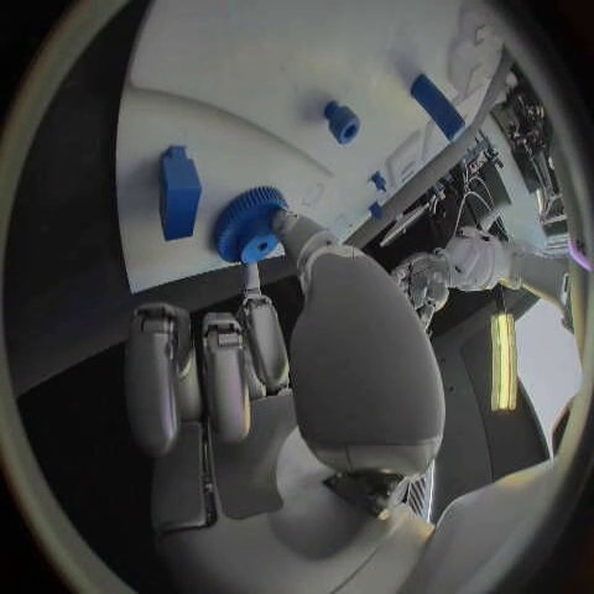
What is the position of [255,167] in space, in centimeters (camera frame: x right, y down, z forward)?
(-2.2, -6.1, 8.7)

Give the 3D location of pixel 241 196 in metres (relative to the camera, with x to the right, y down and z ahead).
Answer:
(-0.032, -0.052, 0.098)

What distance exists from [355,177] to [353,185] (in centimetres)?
1.2

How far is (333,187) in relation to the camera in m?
0.155

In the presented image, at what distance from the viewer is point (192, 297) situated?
0.193 metres

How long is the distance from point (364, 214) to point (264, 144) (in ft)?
0.908

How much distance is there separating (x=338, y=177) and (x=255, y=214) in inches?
3.68

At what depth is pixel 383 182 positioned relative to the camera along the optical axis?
0.563 ft

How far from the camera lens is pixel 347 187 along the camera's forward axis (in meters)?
0.169

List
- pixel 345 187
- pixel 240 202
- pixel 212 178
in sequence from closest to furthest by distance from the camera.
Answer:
pixel 212 178 < pixel 240 202 < pixel 345 187

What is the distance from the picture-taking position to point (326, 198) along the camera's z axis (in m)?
0.167

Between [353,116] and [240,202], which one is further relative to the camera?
[240,202]

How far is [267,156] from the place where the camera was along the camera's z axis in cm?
8.5

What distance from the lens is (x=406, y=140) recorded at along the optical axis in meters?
0.133

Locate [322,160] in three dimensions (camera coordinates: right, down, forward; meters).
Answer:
(0.023, -0.083, 0.110)

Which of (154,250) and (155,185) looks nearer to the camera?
(155,185)

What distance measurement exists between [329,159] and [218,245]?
0.099 metres

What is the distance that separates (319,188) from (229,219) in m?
0.091

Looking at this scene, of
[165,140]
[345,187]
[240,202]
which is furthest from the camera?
[345,187]

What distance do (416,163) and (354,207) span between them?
0.125m

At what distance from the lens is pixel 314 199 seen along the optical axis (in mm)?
157

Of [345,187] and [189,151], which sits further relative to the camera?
[345,187]

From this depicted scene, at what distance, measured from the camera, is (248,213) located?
0.328 feet
